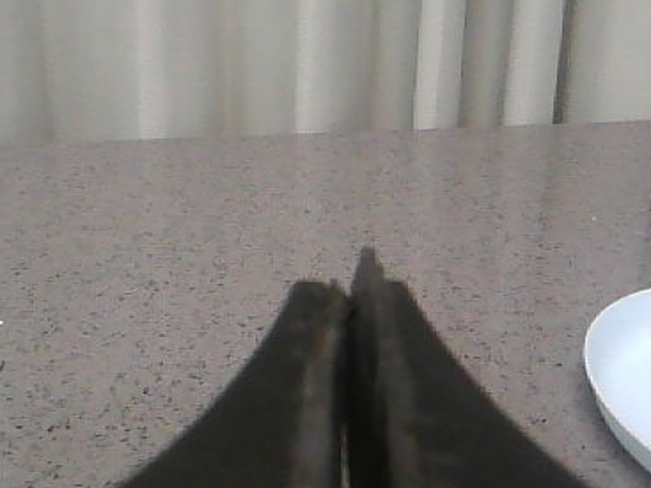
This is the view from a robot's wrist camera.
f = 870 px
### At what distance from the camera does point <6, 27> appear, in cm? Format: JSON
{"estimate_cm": 68.9}

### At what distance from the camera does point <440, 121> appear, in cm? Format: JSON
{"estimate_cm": 77.0}

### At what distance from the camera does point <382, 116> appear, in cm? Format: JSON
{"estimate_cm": 78.0}

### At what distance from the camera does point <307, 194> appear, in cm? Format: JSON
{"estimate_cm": 63.1}

